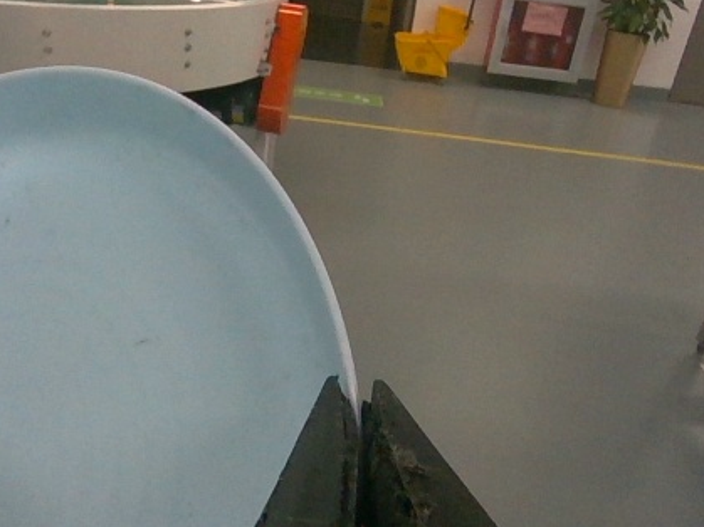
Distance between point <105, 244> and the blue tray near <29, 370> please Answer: The direct distance between point <105, 244> and the blue tray near <29, 370> works out to 1.3 inches.
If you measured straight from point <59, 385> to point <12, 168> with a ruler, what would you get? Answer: Straight-line distance, point <59, 385> to point <12, 168>: 2.3 inches.
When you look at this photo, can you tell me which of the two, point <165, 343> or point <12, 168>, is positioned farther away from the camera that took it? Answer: Between point <165, 343> and point <12, 168>, the one lying at greater depth is point <12, 168>.
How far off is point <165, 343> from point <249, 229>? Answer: The actual distance between point <249, 229> and point <165, 343> is close to 1.2 inches.
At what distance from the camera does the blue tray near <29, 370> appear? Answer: Along the camera's viewing axis, the blue tray near <29, 370> is 5.7 inches out.
